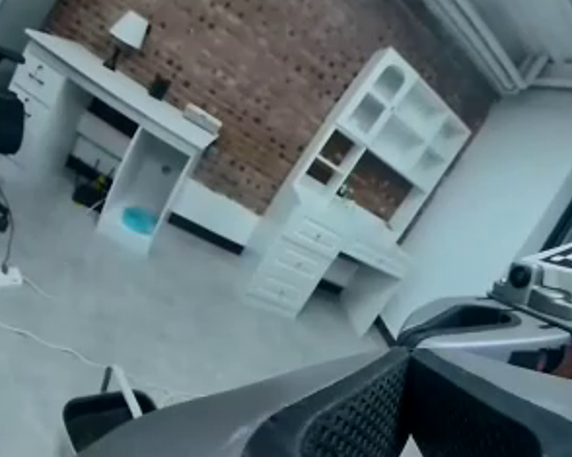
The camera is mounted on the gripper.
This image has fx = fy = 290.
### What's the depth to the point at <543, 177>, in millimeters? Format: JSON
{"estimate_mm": 1407}

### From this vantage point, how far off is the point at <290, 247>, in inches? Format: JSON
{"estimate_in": 68.6}

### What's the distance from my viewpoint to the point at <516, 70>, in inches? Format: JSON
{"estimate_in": 60.6}

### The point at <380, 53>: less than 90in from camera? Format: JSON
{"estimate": true}

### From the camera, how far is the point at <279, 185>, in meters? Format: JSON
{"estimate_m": 2.224}

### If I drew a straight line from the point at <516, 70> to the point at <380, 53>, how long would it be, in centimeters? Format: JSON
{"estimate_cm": 107.9}

